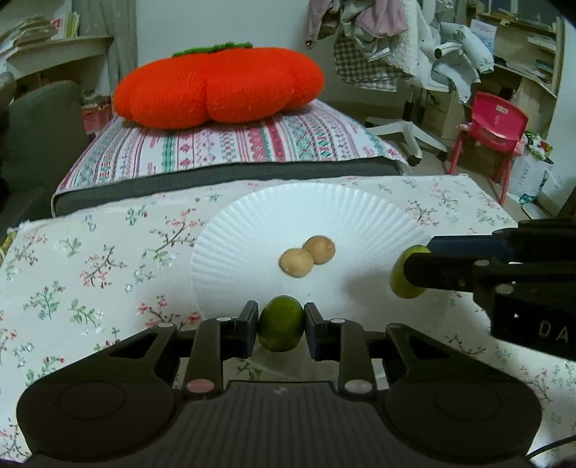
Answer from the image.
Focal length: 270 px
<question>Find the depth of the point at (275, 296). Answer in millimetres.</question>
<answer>219</answer>
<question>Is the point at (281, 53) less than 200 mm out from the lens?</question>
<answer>no</answer>
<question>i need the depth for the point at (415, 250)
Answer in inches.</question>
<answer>5.5</answer>
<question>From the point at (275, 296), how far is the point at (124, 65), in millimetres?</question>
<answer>1777</answer>
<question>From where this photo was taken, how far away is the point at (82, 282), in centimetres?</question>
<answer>21.5</answer>
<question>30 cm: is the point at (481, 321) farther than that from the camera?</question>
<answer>no</answer>
